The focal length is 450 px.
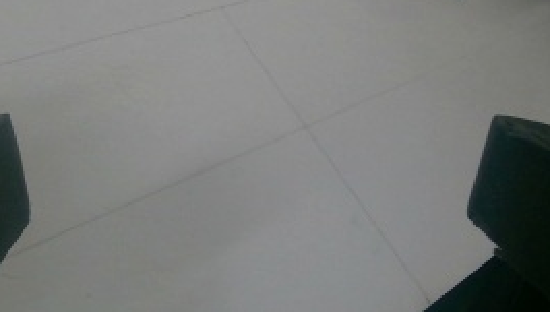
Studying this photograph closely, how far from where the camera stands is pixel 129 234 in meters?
0.187

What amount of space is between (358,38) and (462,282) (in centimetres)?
15.9

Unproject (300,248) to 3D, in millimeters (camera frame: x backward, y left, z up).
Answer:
(-213, -12, -44)

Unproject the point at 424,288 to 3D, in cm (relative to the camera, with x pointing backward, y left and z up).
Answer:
(-22.6, -7.2, -6.5)

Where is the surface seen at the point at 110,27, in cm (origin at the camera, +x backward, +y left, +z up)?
(-23.8, 9.0, 7.0)

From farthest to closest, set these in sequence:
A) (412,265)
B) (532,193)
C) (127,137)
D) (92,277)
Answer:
(412,265), (127,137), (92,277), (532,193)

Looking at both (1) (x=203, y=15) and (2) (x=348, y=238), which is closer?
(2) (x=348, y=238)

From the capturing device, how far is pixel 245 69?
10.08 inches

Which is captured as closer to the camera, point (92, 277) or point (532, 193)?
point (532, 193)

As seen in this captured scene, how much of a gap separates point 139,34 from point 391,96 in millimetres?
154

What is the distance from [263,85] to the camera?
25.4cm

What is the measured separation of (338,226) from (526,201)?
0.486 ft

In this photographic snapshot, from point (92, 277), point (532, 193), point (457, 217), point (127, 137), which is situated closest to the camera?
point (532, 193)

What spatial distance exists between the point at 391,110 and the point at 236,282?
0.145 metres

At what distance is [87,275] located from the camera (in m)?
0.172

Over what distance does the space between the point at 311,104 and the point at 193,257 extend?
11.4 cm

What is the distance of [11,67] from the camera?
0.206m

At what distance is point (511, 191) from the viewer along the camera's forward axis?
0.084 m

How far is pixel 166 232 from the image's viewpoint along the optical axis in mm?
193

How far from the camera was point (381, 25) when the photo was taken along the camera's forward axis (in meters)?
0.315

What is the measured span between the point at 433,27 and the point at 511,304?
190mm

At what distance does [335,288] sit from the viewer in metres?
0.209

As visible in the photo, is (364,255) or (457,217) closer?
(364,255)
